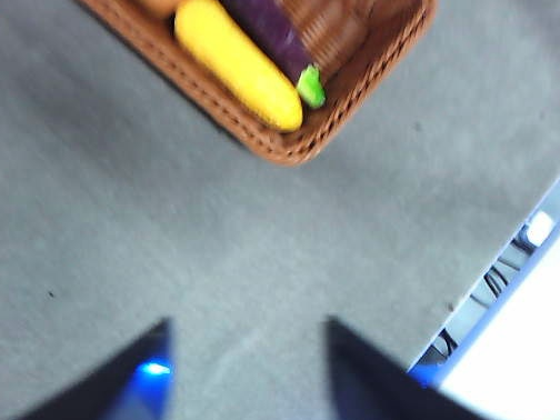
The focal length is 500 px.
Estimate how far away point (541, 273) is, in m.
0.450
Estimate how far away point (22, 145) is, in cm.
42.1
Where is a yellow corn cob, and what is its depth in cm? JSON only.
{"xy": [207, 30], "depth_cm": 38.8}
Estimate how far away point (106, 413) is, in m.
0.074
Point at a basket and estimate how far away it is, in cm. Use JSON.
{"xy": [359, 15], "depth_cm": 45.4}
